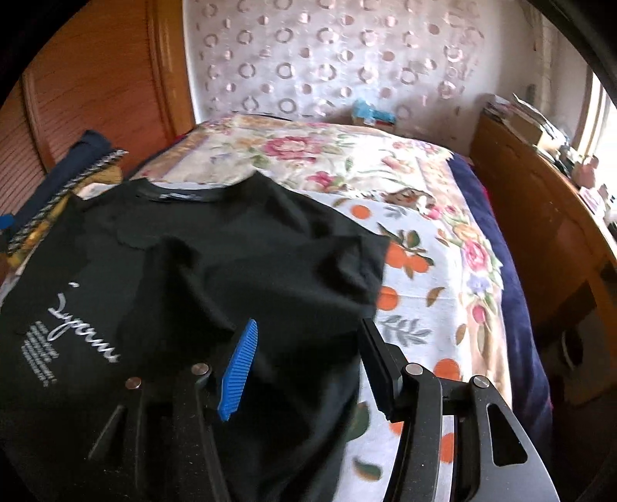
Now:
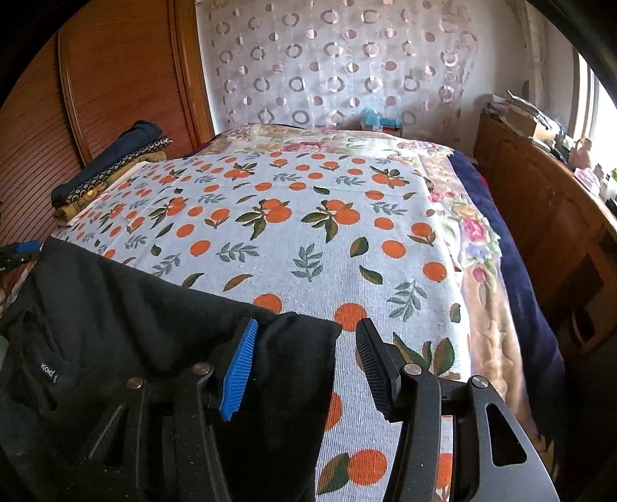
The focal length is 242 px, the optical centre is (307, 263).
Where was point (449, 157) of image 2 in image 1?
[449, 162]
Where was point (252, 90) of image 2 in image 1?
[236, 76]
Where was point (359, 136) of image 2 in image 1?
[350, 132]
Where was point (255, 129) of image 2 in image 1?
[236, 121]
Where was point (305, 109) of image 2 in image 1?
[292, 98]
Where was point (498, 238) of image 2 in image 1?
[499, 265]
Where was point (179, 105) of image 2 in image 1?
[154, 95]
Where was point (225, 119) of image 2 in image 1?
[207, 106]
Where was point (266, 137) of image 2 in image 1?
[247, 130]
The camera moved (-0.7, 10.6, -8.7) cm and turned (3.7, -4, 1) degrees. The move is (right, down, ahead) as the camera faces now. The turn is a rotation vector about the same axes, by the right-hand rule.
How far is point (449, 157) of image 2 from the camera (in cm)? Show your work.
Match in image 1: (449, 162)
Lens distortion: too large to triangulate
Depth by eye ≈ 95.1 cm
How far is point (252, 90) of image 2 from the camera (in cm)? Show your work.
Match in image 1: (236, 76)
Lens distortion: too large to triangulate
Depth by eye ≈ 163.3 cm
